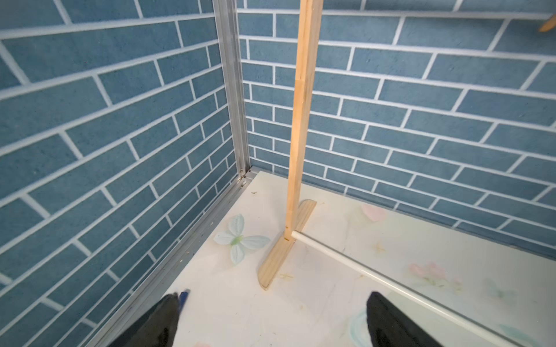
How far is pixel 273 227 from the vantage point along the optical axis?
1.436 feet

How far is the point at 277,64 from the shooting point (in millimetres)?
412

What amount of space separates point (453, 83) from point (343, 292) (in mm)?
365

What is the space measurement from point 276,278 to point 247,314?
0.243 ft

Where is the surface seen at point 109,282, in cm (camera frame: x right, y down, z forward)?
(-28.1, 15.7, 33.7)

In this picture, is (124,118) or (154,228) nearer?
(124,118)

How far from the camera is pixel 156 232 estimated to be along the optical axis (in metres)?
0.400

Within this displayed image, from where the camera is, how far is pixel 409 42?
302mm

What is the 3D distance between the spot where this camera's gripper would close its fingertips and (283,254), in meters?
0.301

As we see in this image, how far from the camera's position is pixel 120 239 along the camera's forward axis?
33.2cm

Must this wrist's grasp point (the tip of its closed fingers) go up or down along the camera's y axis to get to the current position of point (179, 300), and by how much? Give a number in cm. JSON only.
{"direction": "down", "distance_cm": 13.0}

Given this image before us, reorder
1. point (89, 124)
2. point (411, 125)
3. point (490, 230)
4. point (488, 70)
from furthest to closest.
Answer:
1. point (490, 230)
2. point (411, 125)
3. point (488, 70)
4. point (89, 124)

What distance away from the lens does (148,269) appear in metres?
0.404

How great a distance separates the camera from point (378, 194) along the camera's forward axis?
0.487m

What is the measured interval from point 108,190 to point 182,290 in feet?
0.640

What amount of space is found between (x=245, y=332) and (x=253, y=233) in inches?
6.69

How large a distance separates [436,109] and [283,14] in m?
0.313

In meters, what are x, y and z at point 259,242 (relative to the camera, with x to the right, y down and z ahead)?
(-0.026, 0.111, 0.410)

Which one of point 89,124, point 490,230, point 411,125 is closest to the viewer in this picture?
point 89,124

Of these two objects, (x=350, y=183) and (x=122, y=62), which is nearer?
(x=122, y=62)

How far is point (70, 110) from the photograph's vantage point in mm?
230

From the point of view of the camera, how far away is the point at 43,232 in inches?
9.36

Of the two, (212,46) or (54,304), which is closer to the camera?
(54,304)

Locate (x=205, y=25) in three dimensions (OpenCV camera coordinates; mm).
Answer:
(-124, -285, 368)

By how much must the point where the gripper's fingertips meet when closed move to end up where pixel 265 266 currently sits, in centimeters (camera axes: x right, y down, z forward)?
(-1.1, 9.2, 27.4)

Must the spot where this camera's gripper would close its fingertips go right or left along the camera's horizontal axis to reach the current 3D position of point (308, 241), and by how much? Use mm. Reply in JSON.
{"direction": "right", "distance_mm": 75}

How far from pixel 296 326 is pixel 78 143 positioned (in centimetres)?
38.5
